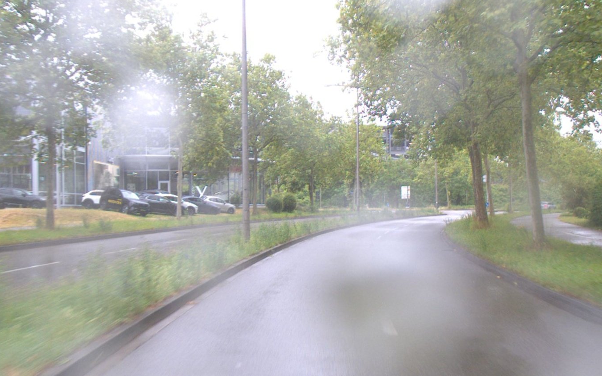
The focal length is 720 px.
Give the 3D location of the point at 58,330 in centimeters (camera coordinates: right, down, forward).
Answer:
(-226, 127, 669)

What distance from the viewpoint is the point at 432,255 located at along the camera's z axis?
72.2 ft

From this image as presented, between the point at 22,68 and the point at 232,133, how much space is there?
102ft

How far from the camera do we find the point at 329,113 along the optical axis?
7477 cm

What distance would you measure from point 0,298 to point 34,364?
5.62 ft

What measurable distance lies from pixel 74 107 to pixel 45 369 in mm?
26289

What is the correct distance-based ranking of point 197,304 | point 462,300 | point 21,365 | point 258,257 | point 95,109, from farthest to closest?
point 95,109 → point 258,257 → point 462,300 → point 197,304 → point 21,365

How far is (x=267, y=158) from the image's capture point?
238 ft

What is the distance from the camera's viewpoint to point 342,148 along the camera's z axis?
7068 centimetres

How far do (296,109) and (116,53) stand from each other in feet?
108

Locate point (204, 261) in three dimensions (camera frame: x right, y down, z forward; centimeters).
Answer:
(-177, 129, 1317)

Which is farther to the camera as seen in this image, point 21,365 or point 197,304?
point 197,304

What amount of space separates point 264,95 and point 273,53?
4080 mm

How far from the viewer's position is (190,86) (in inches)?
1836

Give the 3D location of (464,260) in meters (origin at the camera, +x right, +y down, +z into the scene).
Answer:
(4.59, 1.93, 20.06)

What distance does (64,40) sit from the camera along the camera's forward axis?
2716 centimetres

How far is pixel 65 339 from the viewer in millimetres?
6633

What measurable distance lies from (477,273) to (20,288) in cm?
1164

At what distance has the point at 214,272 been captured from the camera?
44.6 ft

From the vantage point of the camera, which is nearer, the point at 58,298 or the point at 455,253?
the point at 58,298

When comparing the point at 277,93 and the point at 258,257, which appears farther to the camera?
the point at 277,93

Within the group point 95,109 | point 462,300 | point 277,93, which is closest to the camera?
point 462,300

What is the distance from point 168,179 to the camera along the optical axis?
74.5 meters
